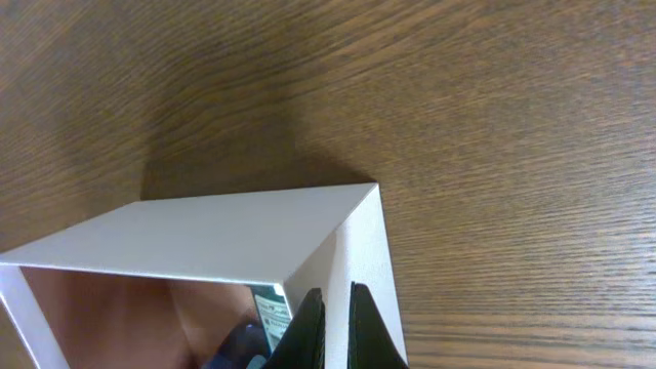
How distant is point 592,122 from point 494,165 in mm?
37

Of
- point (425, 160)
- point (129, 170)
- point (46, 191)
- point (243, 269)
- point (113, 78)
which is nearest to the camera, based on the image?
point (243, 269)

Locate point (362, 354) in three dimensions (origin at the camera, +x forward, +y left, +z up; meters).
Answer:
(0.060, -0.007, -0.031)

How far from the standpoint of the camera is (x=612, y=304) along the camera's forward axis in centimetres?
14.3

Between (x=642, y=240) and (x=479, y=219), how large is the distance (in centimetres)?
5.9

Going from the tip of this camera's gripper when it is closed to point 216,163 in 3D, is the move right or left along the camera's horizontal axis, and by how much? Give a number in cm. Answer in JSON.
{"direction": "left", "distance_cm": 6.8}

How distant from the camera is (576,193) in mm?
135

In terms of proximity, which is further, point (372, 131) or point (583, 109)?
point (372, 131)

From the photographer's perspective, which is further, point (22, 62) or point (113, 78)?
point (22, 62)

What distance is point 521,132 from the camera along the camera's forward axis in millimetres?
137

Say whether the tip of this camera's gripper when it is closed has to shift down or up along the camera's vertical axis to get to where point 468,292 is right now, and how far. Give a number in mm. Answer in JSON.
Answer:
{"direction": "down", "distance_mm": 20}

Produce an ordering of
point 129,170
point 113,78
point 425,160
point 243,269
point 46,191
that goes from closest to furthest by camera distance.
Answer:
point 243,269
point 425,160
point 113,78
point 129,170
point 46,191

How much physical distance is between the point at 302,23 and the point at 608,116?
0.435 feet

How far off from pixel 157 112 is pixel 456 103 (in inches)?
7.16

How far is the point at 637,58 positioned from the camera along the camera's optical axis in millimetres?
115

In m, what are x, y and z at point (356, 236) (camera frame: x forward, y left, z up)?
(0.139, -0.013, -0.022)

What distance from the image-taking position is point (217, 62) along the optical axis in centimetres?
18.5

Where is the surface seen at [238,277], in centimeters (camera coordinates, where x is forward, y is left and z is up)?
(9.8, 2.6, -2.8)

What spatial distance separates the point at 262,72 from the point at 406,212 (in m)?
0.105

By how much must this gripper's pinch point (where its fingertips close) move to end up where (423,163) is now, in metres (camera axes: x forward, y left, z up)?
(0.062, -0.047, 0.044)

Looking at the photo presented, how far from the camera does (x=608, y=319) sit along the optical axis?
5.72 inches

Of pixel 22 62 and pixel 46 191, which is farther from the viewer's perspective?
pixel 46 191

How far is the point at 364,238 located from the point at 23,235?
400 millimetres

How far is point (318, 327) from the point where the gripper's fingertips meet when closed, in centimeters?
2.4

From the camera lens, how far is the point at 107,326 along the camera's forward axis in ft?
0.728

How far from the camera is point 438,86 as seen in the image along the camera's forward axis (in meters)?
0.144

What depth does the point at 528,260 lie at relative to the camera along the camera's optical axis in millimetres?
151
